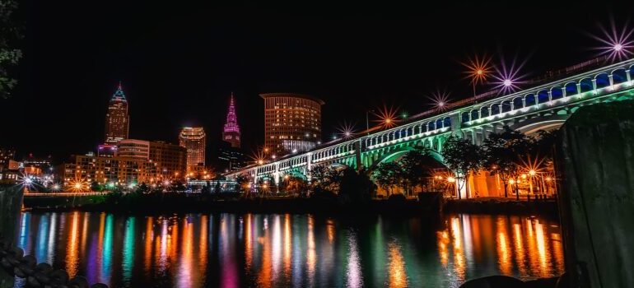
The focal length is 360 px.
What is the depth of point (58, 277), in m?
3.31
